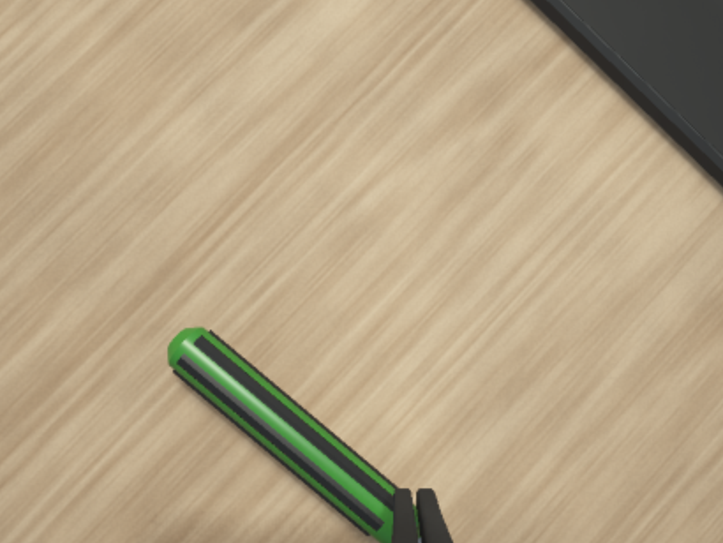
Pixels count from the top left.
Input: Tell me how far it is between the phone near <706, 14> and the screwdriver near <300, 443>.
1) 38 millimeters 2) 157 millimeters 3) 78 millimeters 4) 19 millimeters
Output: 2
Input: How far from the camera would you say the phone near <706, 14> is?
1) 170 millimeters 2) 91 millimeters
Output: 1
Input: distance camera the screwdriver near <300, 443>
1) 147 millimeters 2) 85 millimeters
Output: 1
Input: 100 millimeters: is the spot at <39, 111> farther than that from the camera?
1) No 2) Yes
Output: 2
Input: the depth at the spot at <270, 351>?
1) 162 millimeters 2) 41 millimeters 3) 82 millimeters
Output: 1
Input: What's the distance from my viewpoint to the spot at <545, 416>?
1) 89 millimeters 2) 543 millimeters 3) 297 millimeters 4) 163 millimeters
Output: 4
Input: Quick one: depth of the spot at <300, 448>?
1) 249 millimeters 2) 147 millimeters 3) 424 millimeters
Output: 2
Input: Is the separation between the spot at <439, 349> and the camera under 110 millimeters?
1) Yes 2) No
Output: 2
